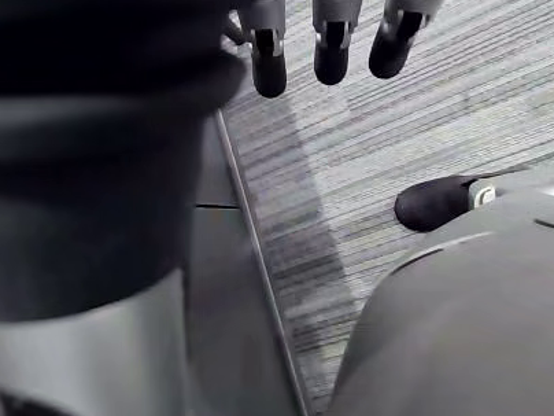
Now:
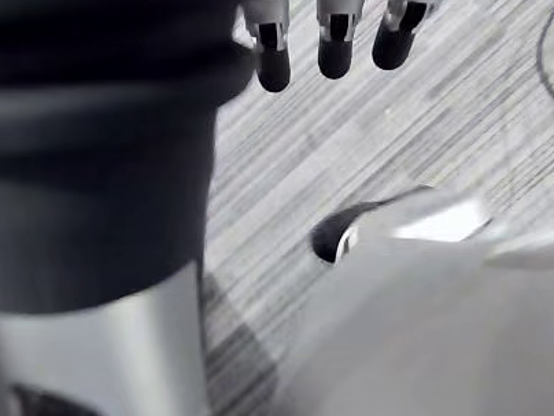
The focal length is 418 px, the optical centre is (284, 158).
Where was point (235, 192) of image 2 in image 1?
[370, 132]
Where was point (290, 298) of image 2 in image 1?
[391, 252]
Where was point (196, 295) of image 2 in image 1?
on the gripper
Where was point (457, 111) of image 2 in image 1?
out of view
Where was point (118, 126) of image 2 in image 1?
on the gripper
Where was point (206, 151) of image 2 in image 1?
on the gripper
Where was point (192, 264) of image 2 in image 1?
on the gripper
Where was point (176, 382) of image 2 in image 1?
on the gripper
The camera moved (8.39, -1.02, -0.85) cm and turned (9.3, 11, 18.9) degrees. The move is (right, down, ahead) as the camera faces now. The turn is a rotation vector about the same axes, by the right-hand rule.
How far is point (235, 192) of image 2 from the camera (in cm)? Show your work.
Match in image 1: (370, 132)
Lens distortion: small
Corrected for the turn = (370, 132) rotated by (-9.3, -11, -18.9) degrees = (288, 186)
Parallax in x = 288 − 235 = 53 px
Pixels from centre = 288 − 284 = 4 px
Depth = (focal length × move right − pixels from centre × move ahead) / parallax = (418 × 8.39 − 4 × (-0.85)) / 53 = (3507.02 − (-3.4)) / 53 = 3510.42 / 53 = 66.2 cm
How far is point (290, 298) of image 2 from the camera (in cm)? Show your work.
Match in image 1: (391, 252)
Lens distortion: small
Corrected for the turn = (391, 252) rotated by (-9.3, -11, -18.9) degrees = (348, 293)
Parallax in x = 348 − 290 = 58 px
Pixels from centre = 348 − 284 = 64 px
Depth = (focal length × move right − pixels from centre × move ahead) / parallax = (418 × 8.39 − 64 × (-0.85)) / 58 = (3507.02 − (-54.4)) / 58 = 3561.42 / 58 = 61.4 cm
